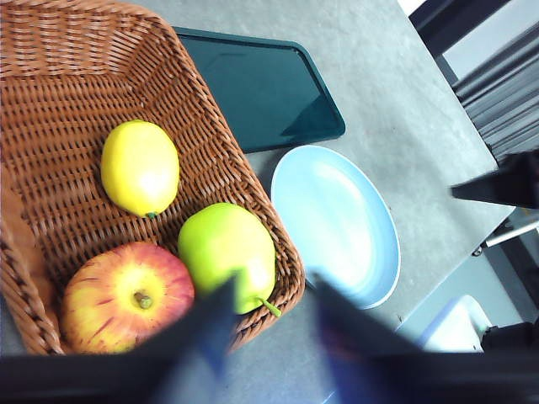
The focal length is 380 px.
Question: How far forward of the tool tip is the lemon, along the tool axis? Answer in metres.
Answer: 0.153 meters

Question: Is the lemon left or right of the gripper, and by how much? Answer in metres.
Answer: 0.097 meters to the left

